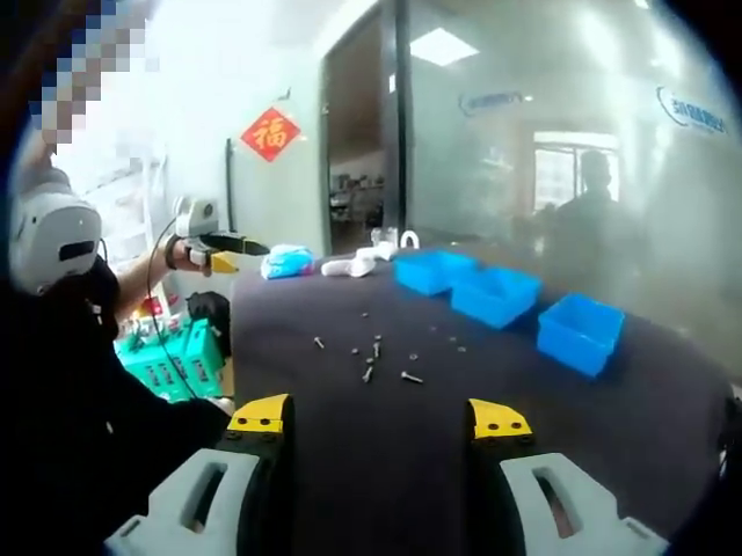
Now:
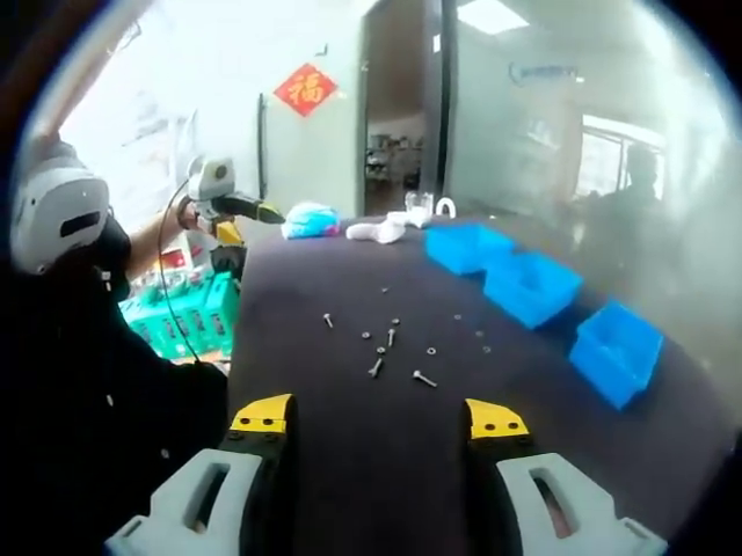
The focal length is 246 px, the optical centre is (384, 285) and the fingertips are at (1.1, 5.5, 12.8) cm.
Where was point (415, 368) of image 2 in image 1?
[402, 370]
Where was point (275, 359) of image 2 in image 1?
[275, 378]
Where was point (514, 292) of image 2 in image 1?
[479, 301]
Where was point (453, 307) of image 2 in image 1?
[427, 321]
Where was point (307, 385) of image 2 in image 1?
[304, 395]
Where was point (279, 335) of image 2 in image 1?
[276, 358]
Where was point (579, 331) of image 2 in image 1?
[540, 320]
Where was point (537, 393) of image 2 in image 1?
[513, 377]
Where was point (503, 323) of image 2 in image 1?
[474, 328]
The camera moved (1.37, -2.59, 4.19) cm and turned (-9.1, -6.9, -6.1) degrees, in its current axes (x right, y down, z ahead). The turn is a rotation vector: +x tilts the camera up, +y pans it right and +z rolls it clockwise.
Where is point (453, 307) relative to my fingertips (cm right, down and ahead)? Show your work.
Same point in image 1: (427, 321)
Lens distortion: small
Without the rotation = (427, 321) rotated by (9.1, 6.9, 6.1) degrees = (456, 288)
Shift in y = 288 - 307 = -19 px
Pixels from centre = 288 - 285 = 3 px
Depth = (focal length * move down - pixels from centre * move ahead) / shift = (246 * (-2.59) - 3 * 4.19) / (-19) = (-637.14 - 12.57) / (-19) = -649.71 / (-19) = 34.2 cm
Right of the camera: about 9.9 cm
Down from the camera: about 3.1 cm
From the fingertips = (right, down, depth) - fingertips = (9.9, 3.1, 34.2) - (1.1, 5.5, 12.8) = (8.8, -2.4, 21.4) cm
Between the fingers? no
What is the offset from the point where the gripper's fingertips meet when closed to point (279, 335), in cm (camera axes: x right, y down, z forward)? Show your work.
Same point in image 1: (276, 358)
Lens distortion: too large to triangulate
Estimated depth: about 27.8 cm
Right of the camera: about -12.9 cm
Down from the camera: about 6.1 cm
From the fingertips = (right, down, depth) - fingertips = (-12.9, 6.1, 27.8) - (1.1, 5.5, 12.8) = (-14.0, 0.6, 15.0) cm
Between the fingers? no
